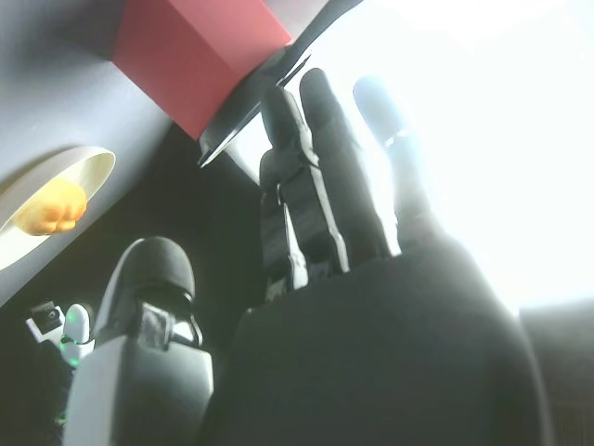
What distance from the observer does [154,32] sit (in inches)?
8.82

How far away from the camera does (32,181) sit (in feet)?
0.85
